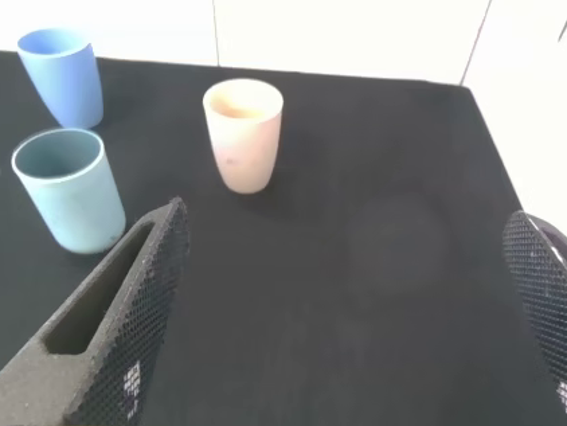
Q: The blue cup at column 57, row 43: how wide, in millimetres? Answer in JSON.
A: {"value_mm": 72}
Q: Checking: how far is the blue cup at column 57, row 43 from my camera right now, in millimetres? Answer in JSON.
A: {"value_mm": 511}
